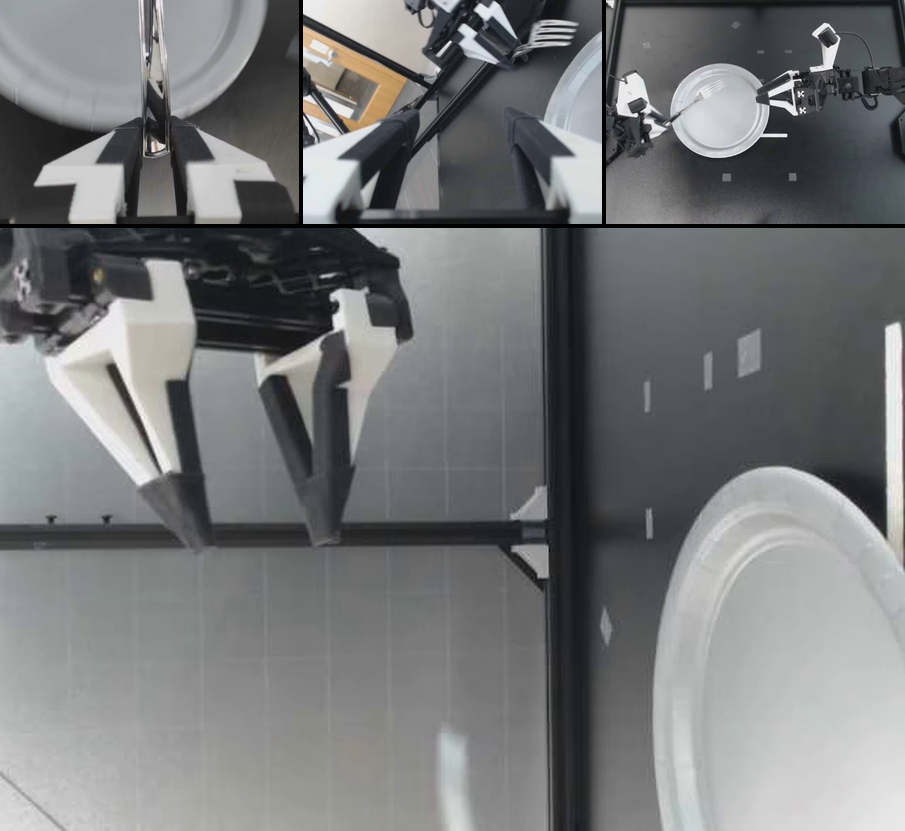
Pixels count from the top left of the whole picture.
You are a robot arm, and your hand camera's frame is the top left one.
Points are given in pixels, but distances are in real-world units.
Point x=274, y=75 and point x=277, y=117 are 0.04 metres apart.
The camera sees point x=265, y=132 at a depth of 0.25 metres.
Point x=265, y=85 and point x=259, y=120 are 0.03 metres apart.
